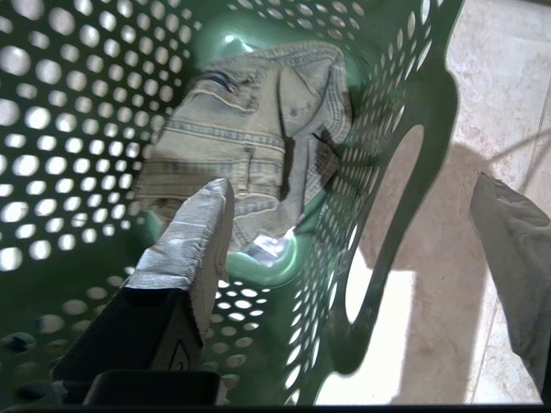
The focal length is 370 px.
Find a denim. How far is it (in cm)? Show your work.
Pixel: (259, 122)
Edge pixels: (187, 92), (324, 184)
Size in the image = √((324 - 187)² + (184 - 92)²) = 165 px
Actual size ≈ 18.5 cm
Depth = focal length · actual size / size in the image = 370 · 18.5 / 165 = 41.5 cm
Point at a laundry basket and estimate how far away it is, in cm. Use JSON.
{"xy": [75, 62], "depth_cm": 30.7}
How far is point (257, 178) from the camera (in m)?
0.389
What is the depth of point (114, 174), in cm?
40.2
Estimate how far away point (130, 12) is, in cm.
34.5
